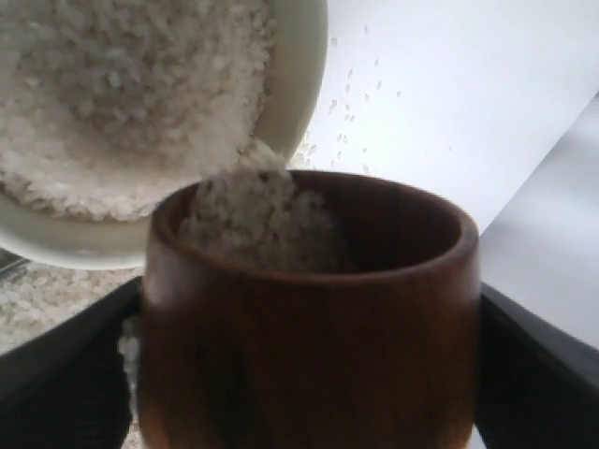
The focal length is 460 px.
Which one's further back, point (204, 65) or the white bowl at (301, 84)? the white bowl at (301, 84)
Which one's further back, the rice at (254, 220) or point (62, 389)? the rice at (254, 220)
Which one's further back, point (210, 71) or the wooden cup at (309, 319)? point (210, 71)
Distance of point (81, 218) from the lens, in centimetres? 15.2 centimetres
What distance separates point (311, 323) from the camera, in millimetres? 68 millimetres
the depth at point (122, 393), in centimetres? 9.3 centimetres
